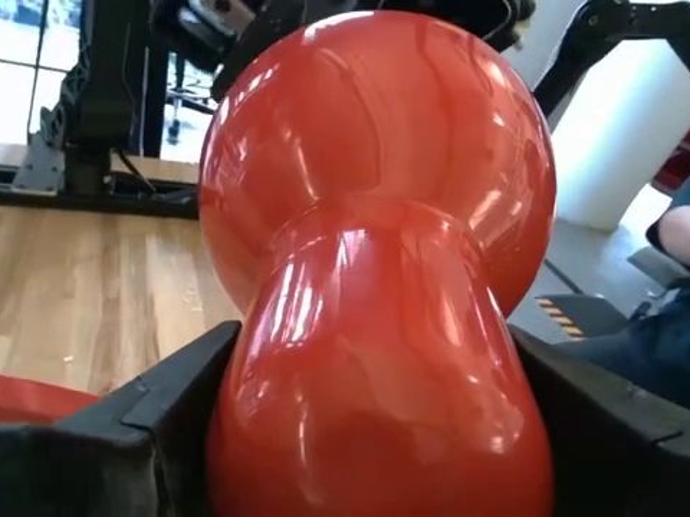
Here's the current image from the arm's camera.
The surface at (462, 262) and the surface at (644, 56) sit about 329.9 centimeters from each other.
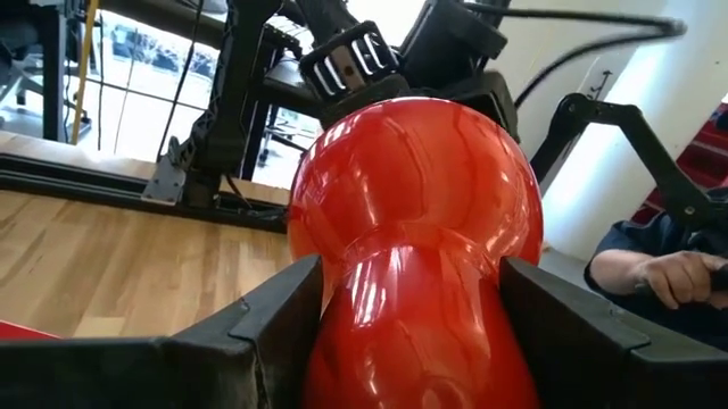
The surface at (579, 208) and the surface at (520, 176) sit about 335.7 centimeters from each other.
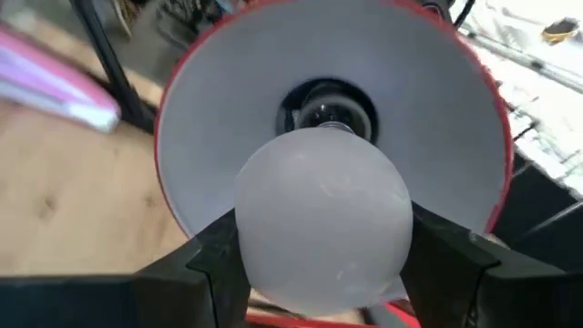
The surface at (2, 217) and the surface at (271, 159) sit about 37.2 centimeters from each other.
